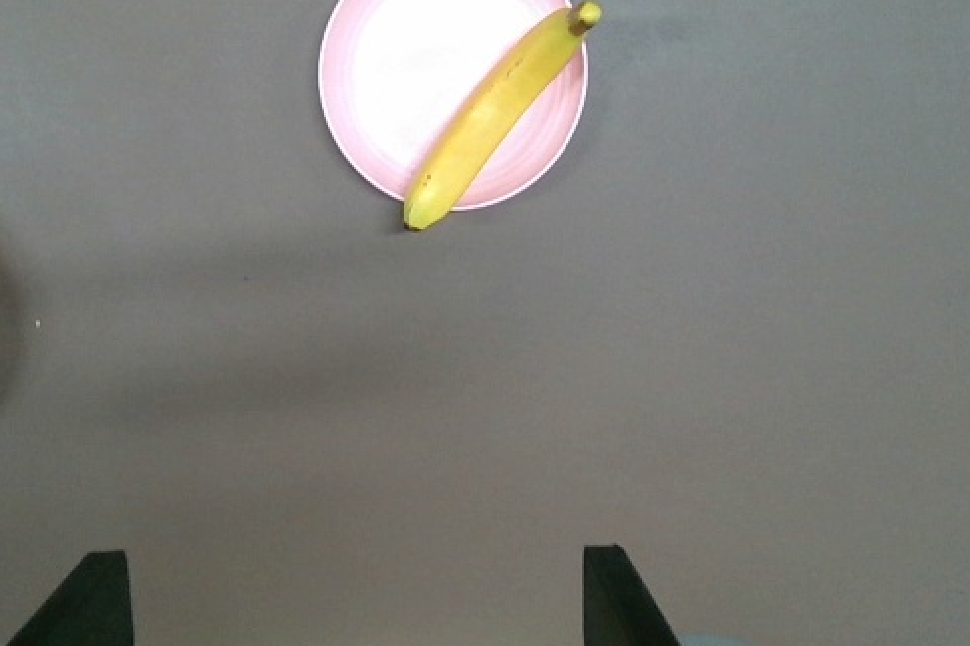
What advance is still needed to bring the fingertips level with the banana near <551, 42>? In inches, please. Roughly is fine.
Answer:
15 in
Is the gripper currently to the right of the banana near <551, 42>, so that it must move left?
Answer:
no
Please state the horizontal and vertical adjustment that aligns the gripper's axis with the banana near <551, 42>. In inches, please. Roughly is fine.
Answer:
right by 4 in; up by 7 in
